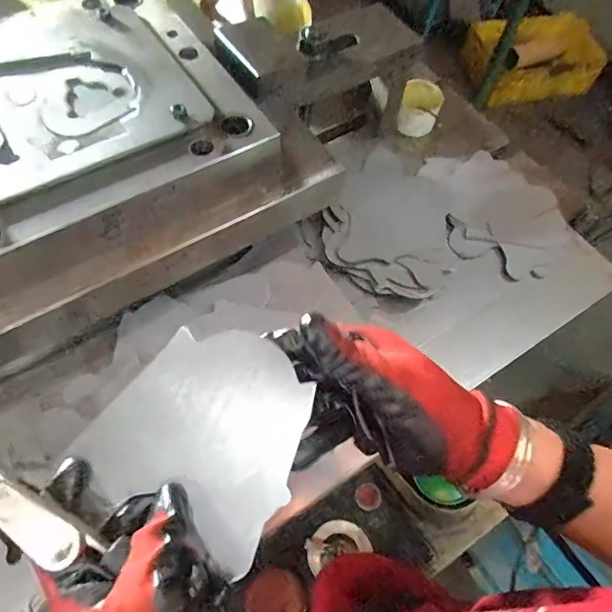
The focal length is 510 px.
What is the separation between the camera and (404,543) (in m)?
0.558

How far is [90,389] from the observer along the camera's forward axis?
53.9 cm

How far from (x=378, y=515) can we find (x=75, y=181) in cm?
45.4

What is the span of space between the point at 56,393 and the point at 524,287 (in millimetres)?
556

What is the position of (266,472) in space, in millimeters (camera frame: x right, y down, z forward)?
(-24, 101, 312)

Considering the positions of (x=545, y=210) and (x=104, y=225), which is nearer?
(x=104, y=225)

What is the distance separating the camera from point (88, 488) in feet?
1.009

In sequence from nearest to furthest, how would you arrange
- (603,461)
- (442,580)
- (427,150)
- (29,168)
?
(603,461) < (29,168) < (442,580) < (427,150)

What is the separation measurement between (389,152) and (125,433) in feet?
1.772

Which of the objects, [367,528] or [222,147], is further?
[367,528]

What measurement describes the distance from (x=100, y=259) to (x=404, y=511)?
41.3 cm

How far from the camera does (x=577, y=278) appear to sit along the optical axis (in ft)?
2.103

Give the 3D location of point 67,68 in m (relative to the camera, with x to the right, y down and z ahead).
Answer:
(-0.224, -0.224, 0.484)

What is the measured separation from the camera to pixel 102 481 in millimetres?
310

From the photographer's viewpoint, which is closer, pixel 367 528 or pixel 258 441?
pixel 258 441

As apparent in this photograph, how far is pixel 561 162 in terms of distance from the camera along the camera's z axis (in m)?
1.377

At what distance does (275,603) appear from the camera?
0.504m

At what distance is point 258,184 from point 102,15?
0.236 metres

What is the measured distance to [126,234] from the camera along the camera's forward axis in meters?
0.444

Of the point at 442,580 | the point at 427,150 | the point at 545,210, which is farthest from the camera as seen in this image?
the point at 427,150

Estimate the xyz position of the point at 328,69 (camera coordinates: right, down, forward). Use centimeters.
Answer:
(2.9, -30.3, 65.9)

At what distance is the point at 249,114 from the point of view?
473 mm

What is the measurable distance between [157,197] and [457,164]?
444 mm
